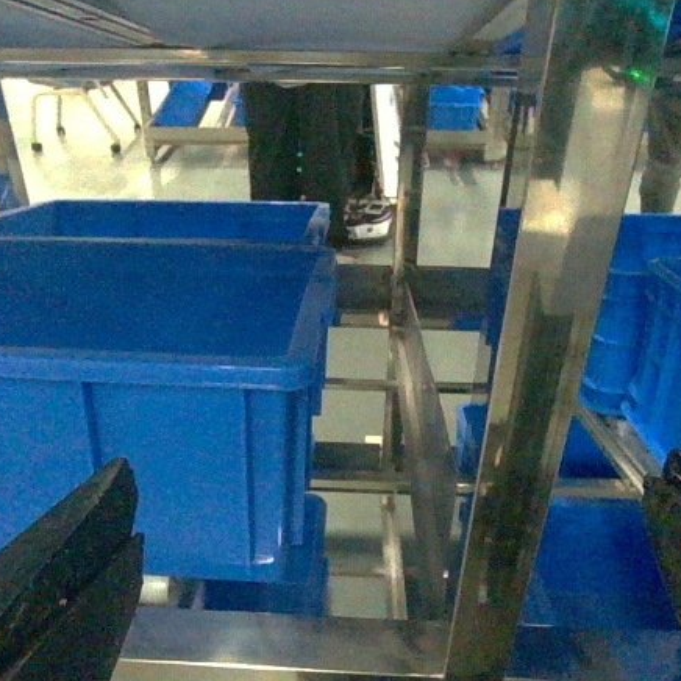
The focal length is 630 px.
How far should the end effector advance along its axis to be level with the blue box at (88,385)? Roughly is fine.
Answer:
24 centimeters
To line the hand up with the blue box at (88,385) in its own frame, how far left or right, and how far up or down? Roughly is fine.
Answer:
left by 16 centimeters; down by 16 centimeters
